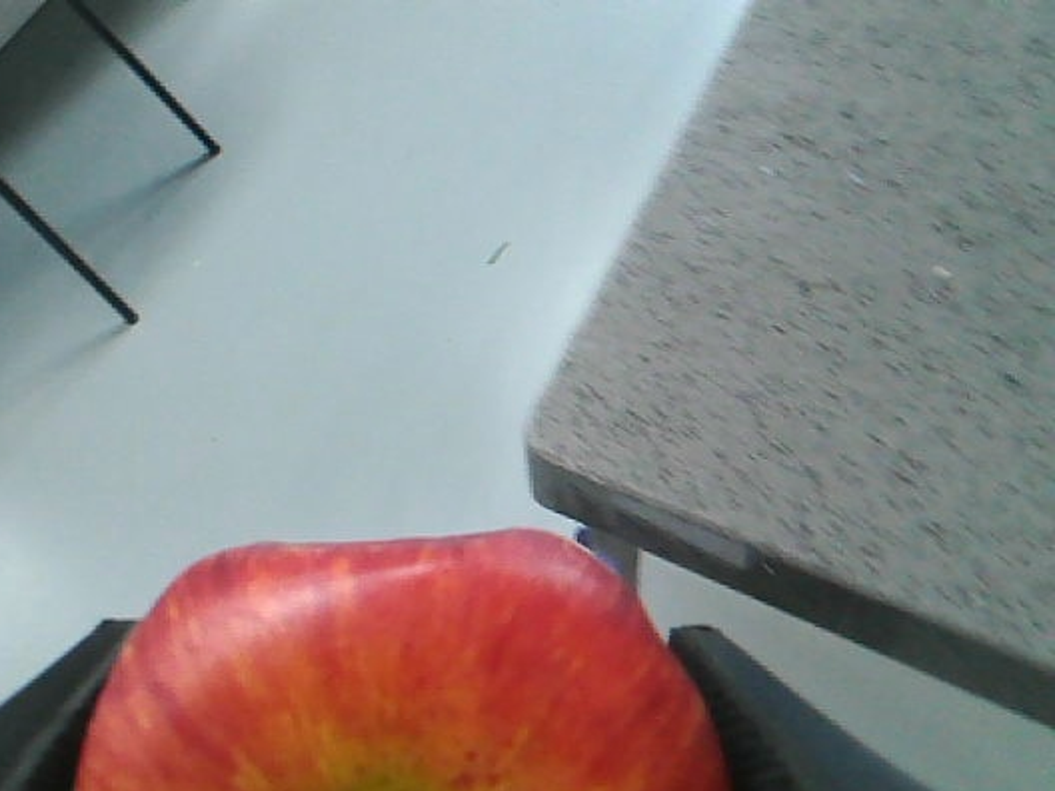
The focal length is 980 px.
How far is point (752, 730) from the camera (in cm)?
9.1
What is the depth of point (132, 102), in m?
1.743
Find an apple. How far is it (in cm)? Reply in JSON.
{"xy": [408, 748], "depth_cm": 8.9}
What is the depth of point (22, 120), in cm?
176.4
